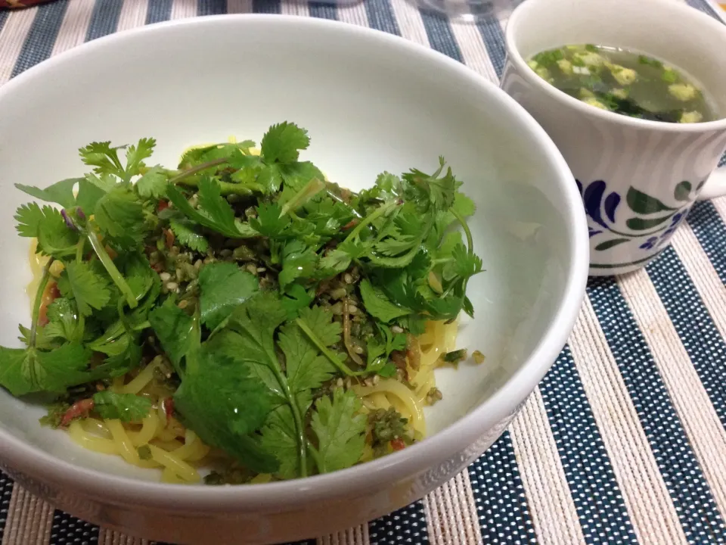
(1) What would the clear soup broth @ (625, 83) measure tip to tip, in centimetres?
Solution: about 7.2 centimetres
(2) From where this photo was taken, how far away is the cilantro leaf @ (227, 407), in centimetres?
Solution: about 17.8 centimetres
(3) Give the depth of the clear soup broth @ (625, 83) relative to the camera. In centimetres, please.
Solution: about 27.7 centimetres
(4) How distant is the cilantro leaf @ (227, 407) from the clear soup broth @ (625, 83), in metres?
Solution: about 0.193 metres
